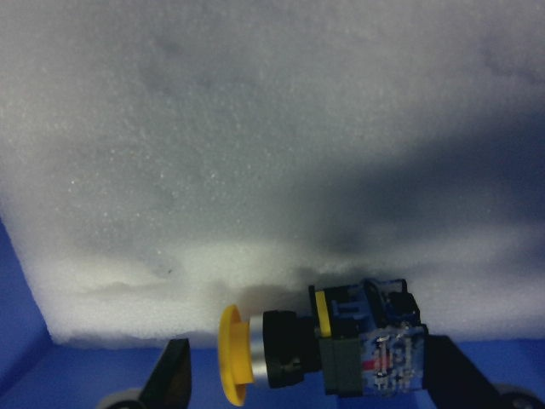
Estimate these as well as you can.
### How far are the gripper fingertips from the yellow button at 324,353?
1.4 cm

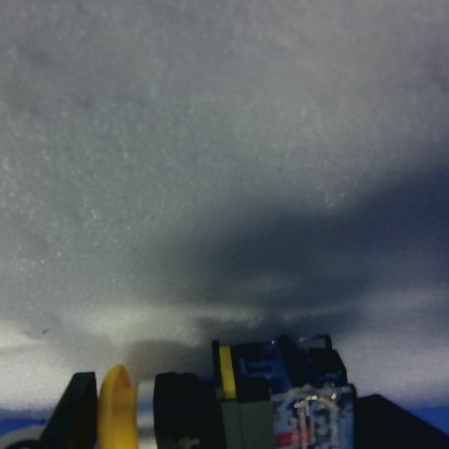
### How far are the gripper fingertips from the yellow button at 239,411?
3.3 cm

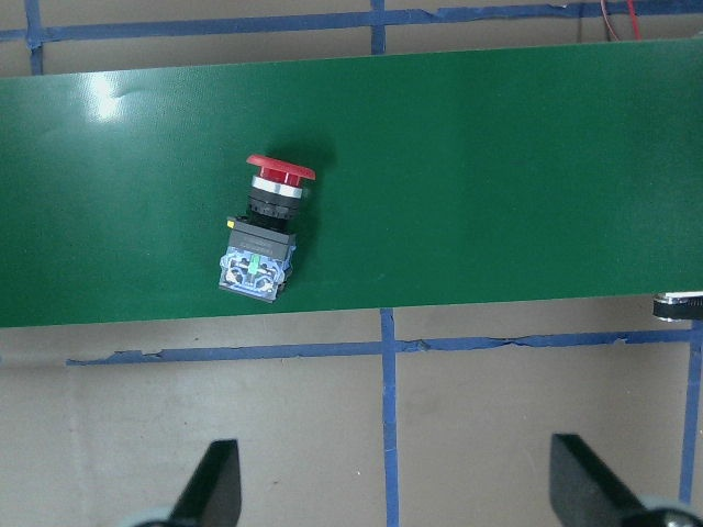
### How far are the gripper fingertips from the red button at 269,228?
16.5 cm

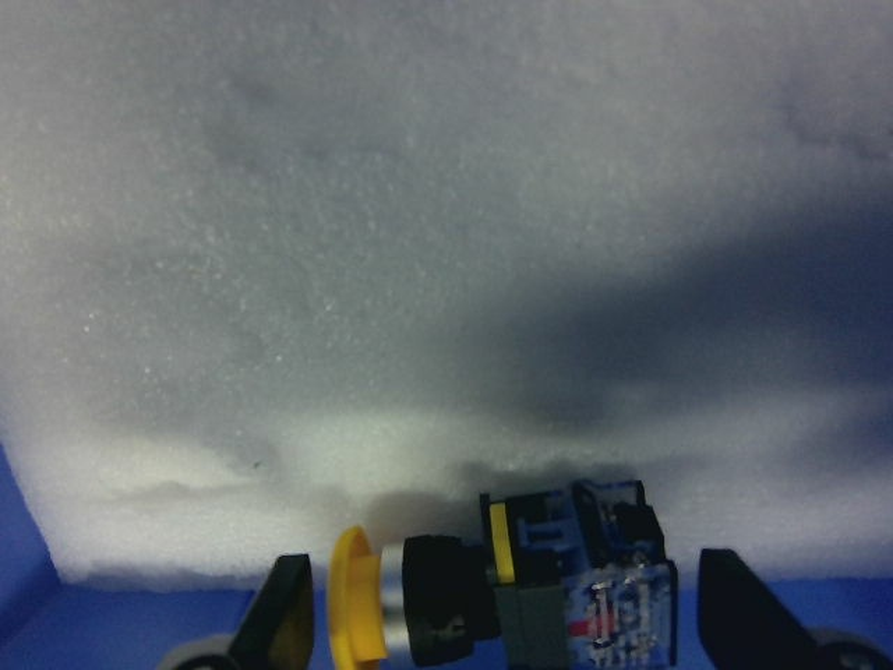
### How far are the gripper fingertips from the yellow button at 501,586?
1.9 cm

